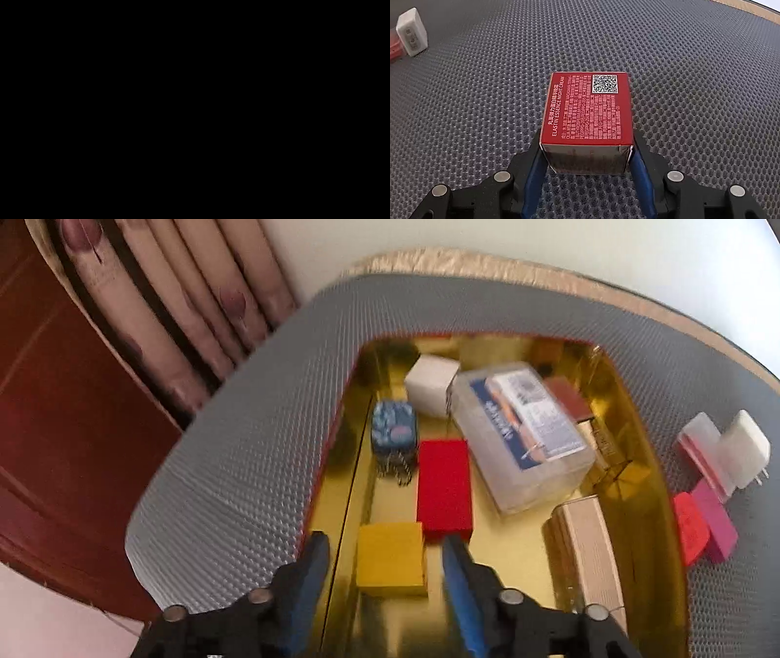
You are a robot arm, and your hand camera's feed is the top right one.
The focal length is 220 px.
What's the depth to the red night-cream carton at (587, 109)?
Its depth is about 10.3 cm.
is the red night-cream carton at (587, 109) over 2.1 cm wide
yes
What's the range from the camera to the grey mat at (695, 69)?
Estimated at 19.4 cm.
Compute the norm of the vector from the red night-cream carton at (587, 109) to the grey mat at (695, 69).
approx 14.1 cm
